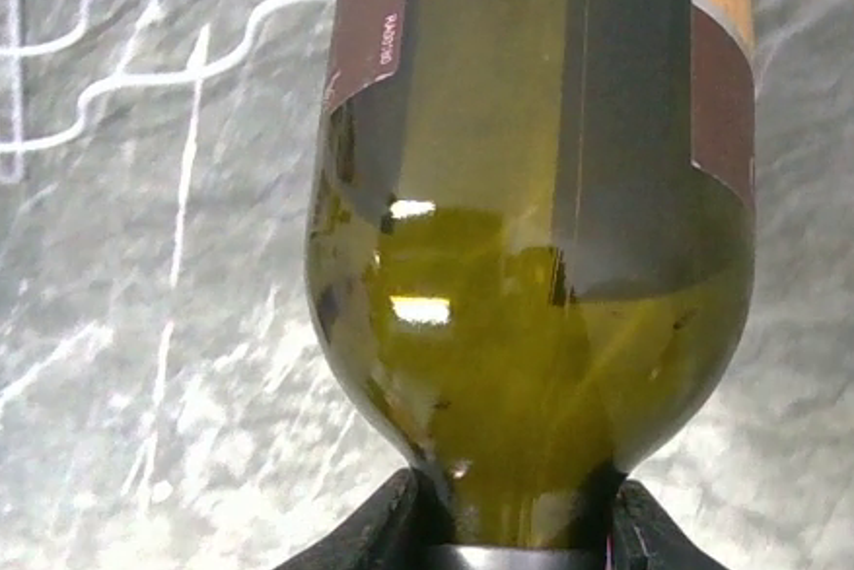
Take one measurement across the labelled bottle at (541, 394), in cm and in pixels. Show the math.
Actual span ≈ 5.3 cm
Endpoints: (351, 394), (707, 394)
Span in pixels = 707 - 351 = 356 px
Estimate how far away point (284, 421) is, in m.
0.287
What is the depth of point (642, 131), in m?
0.113
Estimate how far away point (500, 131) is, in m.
0.111
